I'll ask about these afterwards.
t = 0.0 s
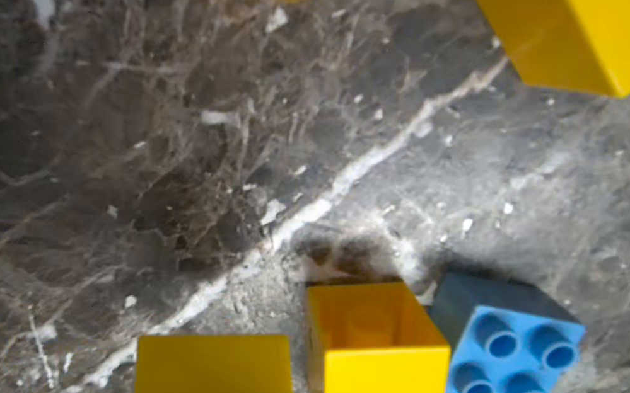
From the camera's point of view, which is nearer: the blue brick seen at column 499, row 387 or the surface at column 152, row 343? Pretty sure it's the surface at column 152, row 343.
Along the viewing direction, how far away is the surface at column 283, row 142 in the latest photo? Depth: 5.0 in.
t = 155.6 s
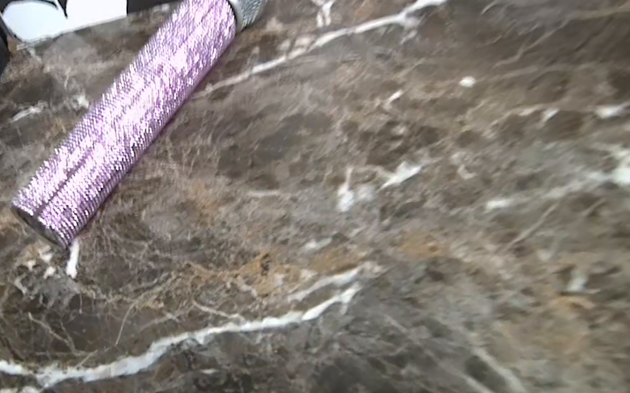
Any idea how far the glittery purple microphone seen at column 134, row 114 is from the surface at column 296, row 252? approx 4.7 in
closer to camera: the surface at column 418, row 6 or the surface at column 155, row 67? That would be the surface at column 155, row 67.
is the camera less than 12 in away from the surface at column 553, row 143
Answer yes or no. yes
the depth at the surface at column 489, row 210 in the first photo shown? I'd say 5.7 in.
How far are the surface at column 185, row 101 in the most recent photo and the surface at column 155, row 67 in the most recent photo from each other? ~1.2 in
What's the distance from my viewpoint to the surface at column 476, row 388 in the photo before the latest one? Somewhere near 5.5 in.
